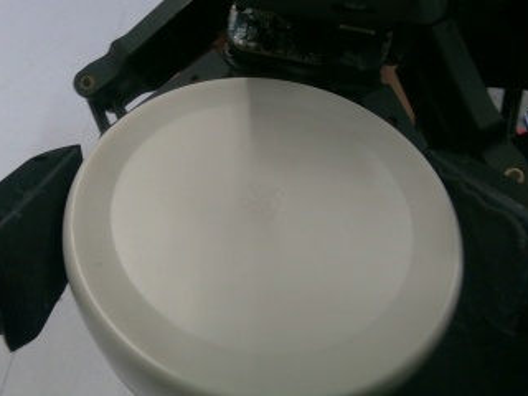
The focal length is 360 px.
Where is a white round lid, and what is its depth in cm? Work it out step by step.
Location: (263, 241)
Edge pixels: (65, 237), (459, 237)
Span in pixels = 459 - 65 = 394 px
Physical span ≈ 7.9 cm
Depth = focal length · physical span / span in pixels = 360 · 7.9 / 394 = 7.2 cm
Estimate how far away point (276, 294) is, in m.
0.066
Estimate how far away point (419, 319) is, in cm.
6.3
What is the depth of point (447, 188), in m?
0.081
